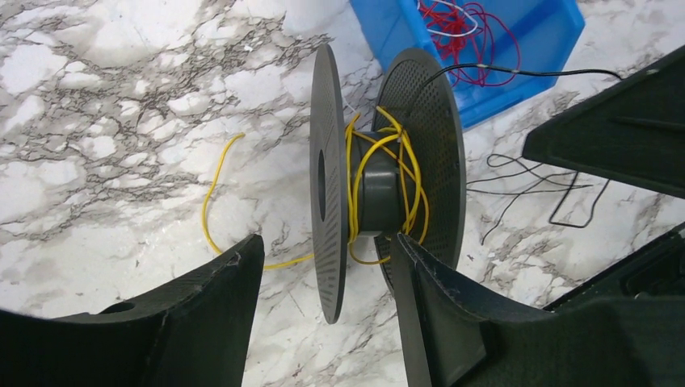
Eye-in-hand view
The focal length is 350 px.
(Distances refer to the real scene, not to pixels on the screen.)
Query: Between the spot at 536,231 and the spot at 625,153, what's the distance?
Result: My estimate is 295 mm.
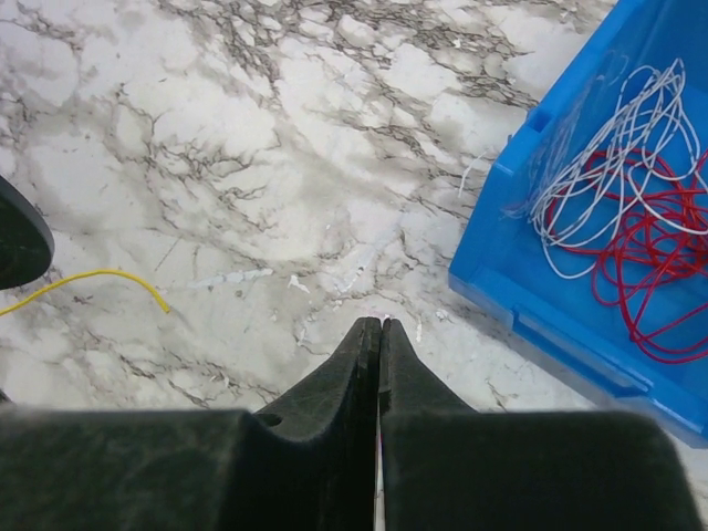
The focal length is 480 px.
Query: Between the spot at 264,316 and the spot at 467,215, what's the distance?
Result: My estimate is 151 mm.
